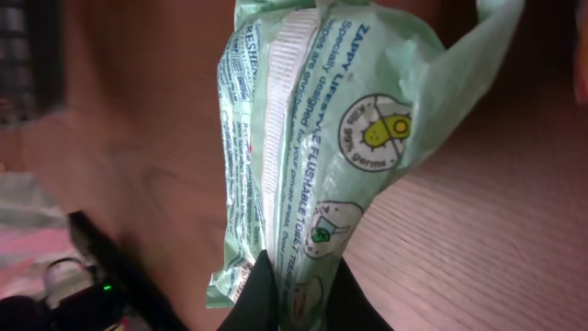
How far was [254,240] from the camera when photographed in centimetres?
9.5

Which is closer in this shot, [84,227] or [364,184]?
[364,184]

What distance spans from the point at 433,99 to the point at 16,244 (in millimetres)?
1106

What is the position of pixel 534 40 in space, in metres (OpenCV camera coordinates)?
(0.098, -0.050, 0.119)

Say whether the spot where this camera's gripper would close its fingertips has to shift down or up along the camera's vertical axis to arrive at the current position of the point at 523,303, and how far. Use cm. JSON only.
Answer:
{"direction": "down", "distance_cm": 3.1}

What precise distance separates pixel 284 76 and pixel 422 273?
14.8 cm

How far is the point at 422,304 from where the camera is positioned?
17.1 centimetres

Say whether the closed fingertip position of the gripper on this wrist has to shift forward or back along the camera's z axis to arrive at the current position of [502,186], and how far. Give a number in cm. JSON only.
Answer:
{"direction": "forward", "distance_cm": 4.1}

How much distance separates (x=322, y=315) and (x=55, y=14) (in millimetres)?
527

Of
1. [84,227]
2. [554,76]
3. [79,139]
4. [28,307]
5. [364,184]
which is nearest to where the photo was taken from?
[364,184]

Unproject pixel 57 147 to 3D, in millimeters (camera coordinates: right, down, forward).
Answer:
(-429, -30, 541)

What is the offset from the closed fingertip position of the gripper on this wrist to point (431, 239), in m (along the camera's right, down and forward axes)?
(0.076, 0.006, 0.065)

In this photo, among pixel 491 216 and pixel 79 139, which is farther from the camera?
pixel 79 139

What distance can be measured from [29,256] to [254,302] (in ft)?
3.623

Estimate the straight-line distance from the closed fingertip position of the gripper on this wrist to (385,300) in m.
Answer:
0.119

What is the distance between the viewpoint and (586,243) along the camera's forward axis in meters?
0.122

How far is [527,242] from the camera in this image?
134 mm

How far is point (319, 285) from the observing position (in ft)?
0.223

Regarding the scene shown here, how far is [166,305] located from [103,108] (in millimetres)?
270

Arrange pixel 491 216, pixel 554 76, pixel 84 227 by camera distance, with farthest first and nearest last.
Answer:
pixel 84 227
pixel 491 216
pixel 554 76

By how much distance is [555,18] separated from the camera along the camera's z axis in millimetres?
115

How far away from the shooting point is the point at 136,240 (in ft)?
1.327

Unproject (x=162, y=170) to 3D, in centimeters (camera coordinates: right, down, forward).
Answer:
(-14.0, 0.7, 32.3)

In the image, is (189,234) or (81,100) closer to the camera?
(189,234)

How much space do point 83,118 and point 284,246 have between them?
0.485m

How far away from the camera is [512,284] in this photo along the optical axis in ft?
0.462

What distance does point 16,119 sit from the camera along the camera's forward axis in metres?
0.423
